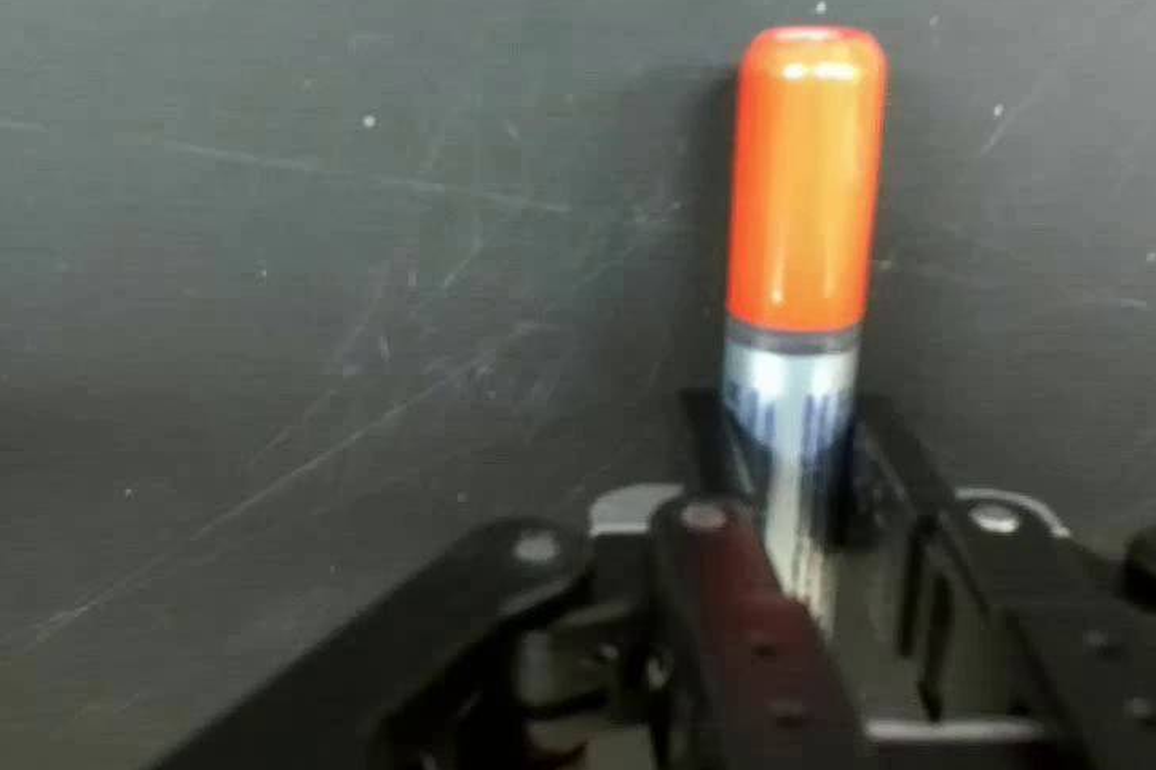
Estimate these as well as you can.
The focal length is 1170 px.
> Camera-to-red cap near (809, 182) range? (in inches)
5.7 in
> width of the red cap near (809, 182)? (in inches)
0.7 in
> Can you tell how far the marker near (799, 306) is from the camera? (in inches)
5.9 in
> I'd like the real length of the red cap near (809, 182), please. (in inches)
1.5 in
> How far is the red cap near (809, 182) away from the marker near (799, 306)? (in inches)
0.6 in
